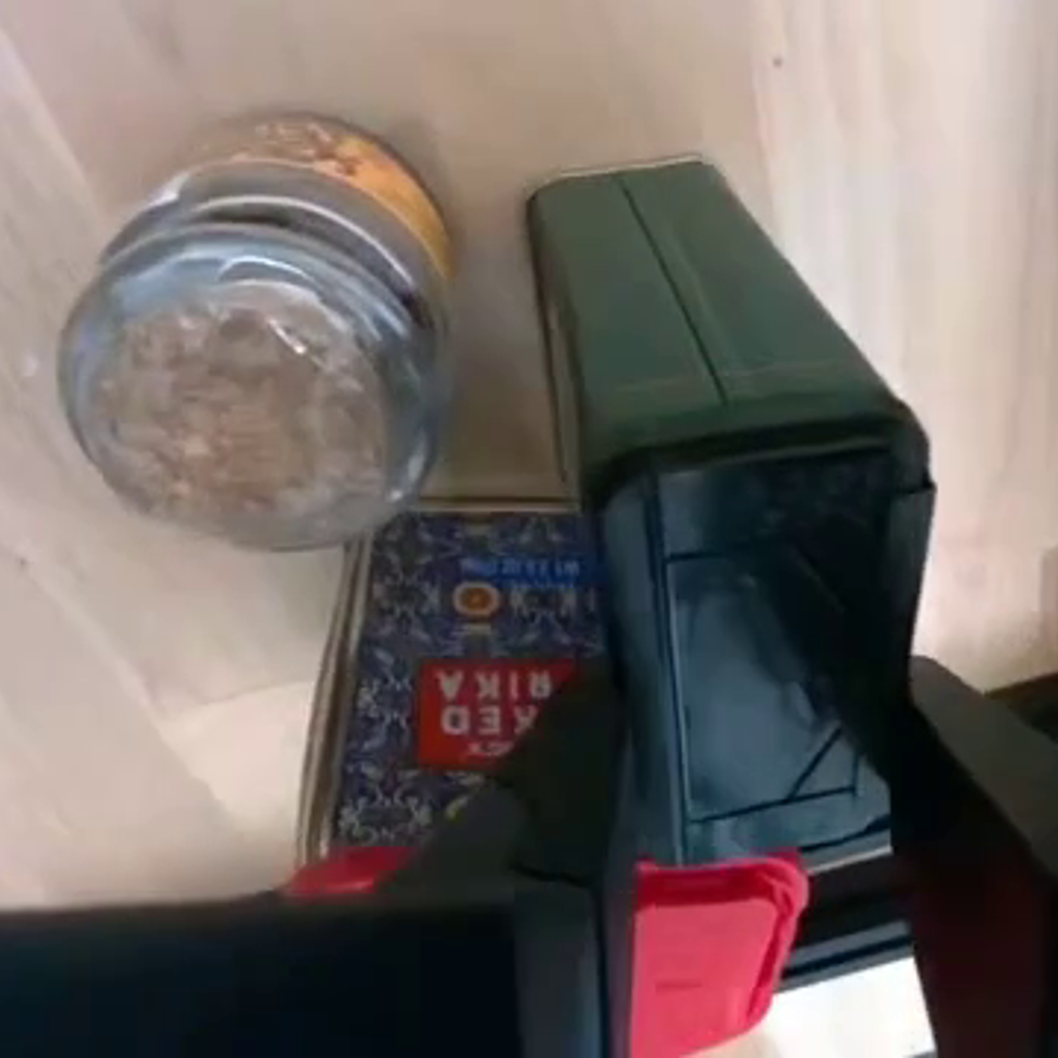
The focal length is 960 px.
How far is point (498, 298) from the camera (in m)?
0.152
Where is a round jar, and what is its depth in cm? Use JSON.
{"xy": [251, 351], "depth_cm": 9.5}
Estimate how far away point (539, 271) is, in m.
0.140
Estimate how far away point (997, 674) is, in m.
0.224
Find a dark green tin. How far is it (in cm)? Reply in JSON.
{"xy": [700, 383], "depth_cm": 9.2}
